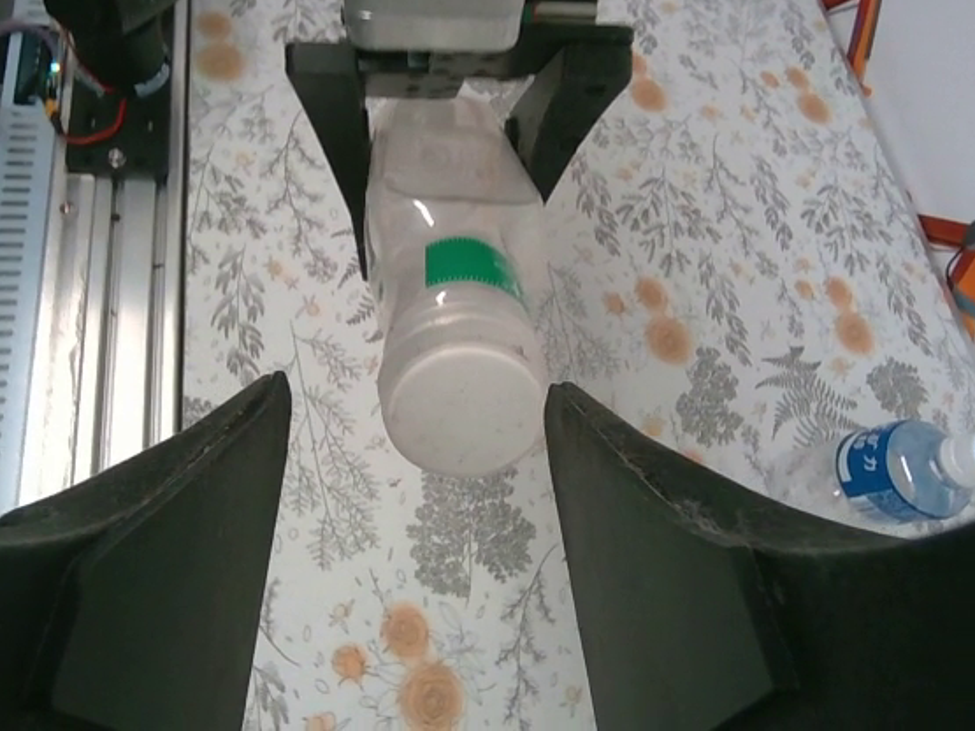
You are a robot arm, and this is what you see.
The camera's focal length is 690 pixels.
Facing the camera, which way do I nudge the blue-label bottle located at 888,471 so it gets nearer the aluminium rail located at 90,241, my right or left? right
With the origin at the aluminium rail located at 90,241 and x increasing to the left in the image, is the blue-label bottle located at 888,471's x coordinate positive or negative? negative
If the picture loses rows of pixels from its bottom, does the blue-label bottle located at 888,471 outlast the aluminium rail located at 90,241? no
